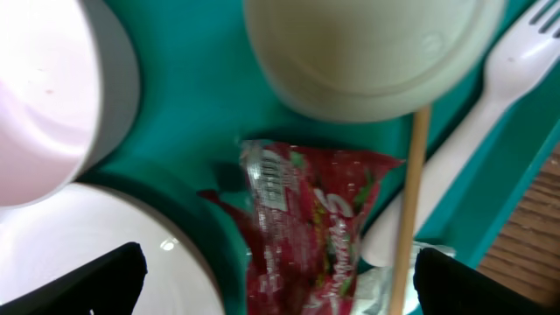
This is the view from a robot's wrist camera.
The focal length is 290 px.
Toward the thin wooden stick @ (421,126): must the white fork @ (521,60) shift left or right in the frame? -> Left.
Should the plate @ (59,232) go left or right if it is to be horizontally centred in this photo? -> Right.
Toward the plate @ (59,232) in the image: is the thin wooden stick @ (421,126) moved up or down? -> Down.
Versus the white fork @ (521,60), is the teal tray @ (211,105) further right or further left in the image? -> Left.
Which way in the image, up or down, should the robot move the white fork @ (521,60) to put it at the thin wooden stick @ (421,126)? -> Down.
As seen in the frame, should the teal tray @ (211,105) be carried up or down to reach the plate @ (59,232)? -> Down.
